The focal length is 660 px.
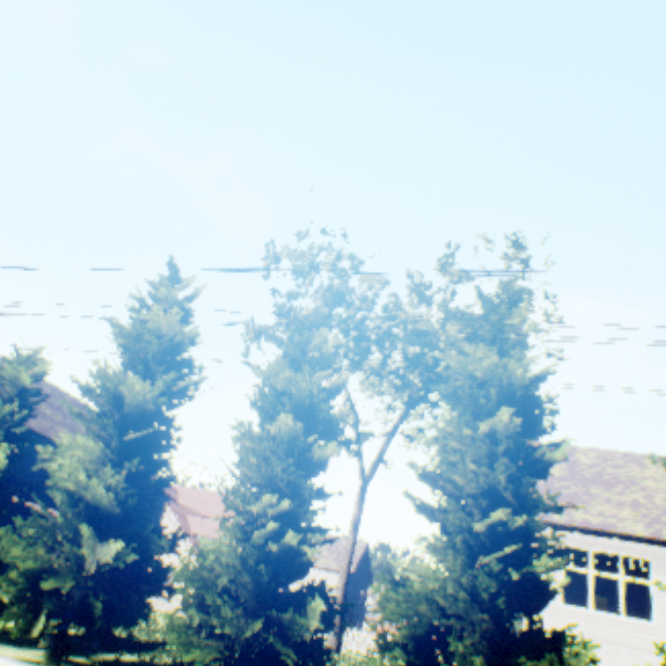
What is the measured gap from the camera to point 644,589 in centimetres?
3288

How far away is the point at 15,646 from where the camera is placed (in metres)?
20.1

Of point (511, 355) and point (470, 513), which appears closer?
point (470, 513)

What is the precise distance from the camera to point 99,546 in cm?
1826

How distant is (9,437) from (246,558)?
1057cm

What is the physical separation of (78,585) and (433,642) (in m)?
9.96

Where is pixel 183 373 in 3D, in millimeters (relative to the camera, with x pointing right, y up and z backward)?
(-5270, -1377, -22623)

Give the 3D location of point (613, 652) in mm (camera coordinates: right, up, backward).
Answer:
(8926, -10208, -23535)

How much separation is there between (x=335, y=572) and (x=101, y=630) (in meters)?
65.0

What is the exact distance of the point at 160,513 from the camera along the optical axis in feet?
160

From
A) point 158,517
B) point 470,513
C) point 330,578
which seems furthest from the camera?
point 330,578

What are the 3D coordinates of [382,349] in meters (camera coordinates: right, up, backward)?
(2.46, -0.77, -36.04)

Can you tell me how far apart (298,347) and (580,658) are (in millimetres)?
9905

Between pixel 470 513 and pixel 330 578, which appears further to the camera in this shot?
pixel 330 578

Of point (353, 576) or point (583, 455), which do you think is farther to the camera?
point (353, 576)

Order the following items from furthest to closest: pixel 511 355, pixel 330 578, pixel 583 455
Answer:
pixel 330 578 → pixel 583 455 → pixel 511 355

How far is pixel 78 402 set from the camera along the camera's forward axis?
46.1 meters

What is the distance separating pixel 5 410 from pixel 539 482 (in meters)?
20.7

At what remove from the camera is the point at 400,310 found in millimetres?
37305

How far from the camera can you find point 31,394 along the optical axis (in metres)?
22.4

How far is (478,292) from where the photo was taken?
19052mm

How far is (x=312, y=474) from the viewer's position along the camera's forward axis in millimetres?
18676

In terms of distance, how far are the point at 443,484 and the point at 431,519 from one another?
955 mm
